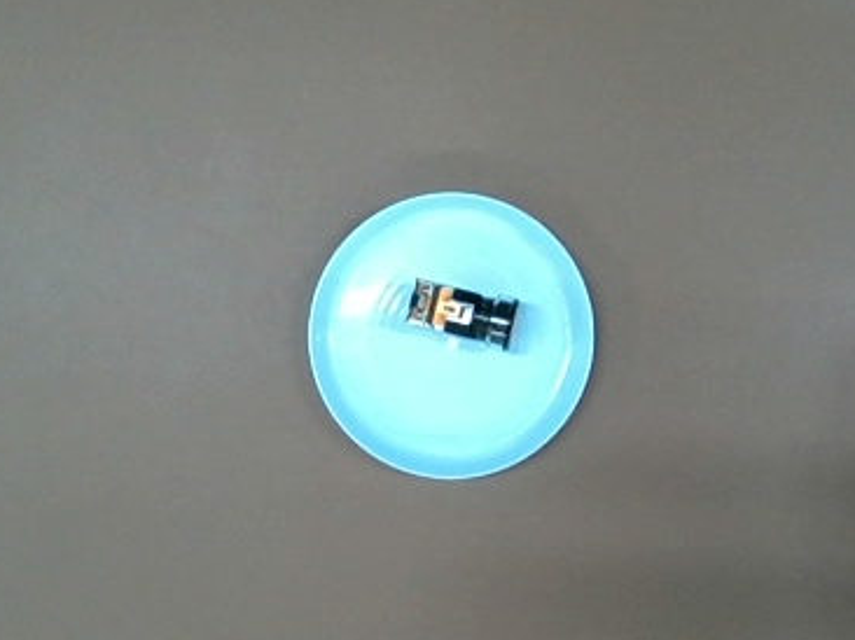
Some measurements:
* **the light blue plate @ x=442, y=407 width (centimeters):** 19
